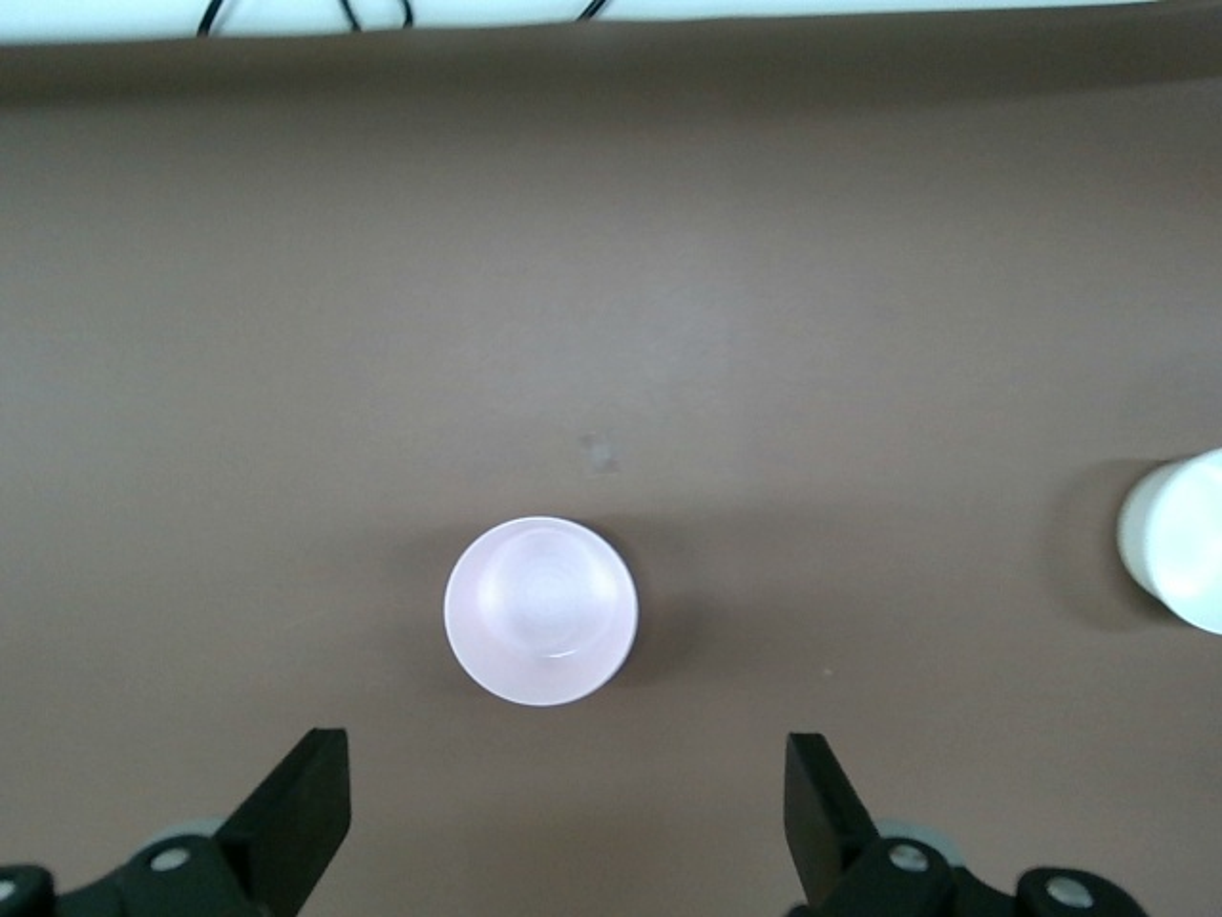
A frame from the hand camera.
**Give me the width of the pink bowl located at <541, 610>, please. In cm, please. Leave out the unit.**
12.5

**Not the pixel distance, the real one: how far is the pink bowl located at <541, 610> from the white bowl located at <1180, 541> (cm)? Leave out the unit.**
41.5

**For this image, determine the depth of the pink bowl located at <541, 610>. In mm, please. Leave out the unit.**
501

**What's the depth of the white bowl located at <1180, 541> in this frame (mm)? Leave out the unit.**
468

